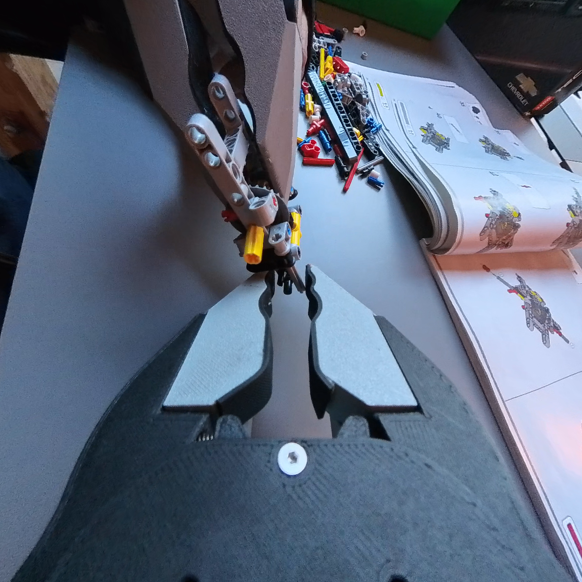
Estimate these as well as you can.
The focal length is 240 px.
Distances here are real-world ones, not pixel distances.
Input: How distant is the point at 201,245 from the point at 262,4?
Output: My estimate is 121 mm.
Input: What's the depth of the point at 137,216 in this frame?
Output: 166 mm, roughly.
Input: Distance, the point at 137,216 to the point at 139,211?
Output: Roughly 4 mm in a straight line.
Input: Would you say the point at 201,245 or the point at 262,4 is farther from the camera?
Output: My answer is the point at 201,245.
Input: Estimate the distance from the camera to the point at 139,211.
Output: I'd estimate 168 mm.
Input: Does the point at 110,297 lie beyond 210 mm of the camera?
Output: no
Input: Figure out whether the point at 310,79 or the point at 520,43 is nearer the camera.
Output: Should be the point at 310,79.
